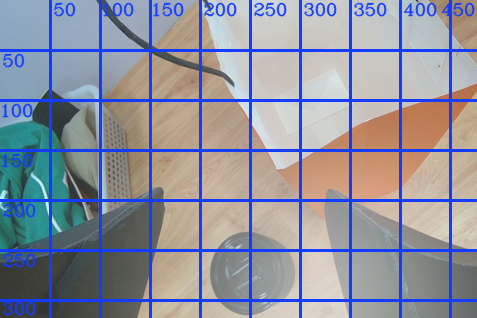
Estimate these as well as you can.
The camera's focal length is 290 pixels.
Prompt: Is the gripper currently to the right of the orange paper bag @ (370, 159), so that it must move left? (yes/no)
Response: no

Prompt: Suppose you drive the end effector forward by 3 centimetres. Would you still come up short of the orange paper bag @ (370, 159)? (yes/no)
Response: yes

